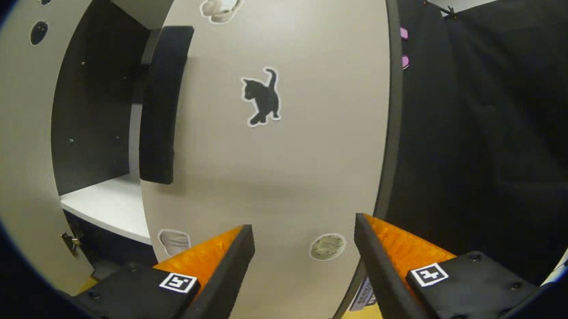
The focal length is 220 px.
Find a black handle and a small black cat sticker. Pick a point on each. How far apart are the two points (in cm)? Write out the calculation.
Black handle: pixel (175, 37), depth: about 14.8 cm
Small black cat sticker: pixel (260, 93), depth: about 19.9 cm
Difference in the image plane: about 8.4 cm
Depth difference = 19.9 - 14.8 = 5.1 cm
Total distance = sqrt(difference in the image plane^2 + depth difference^2) = sqrt(8.4^2 + 5.1^2) = 9.8 cm
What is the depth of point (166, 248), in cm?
18.3
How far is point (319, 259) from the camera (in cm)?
22.2
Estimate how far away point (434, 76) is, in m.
0.81
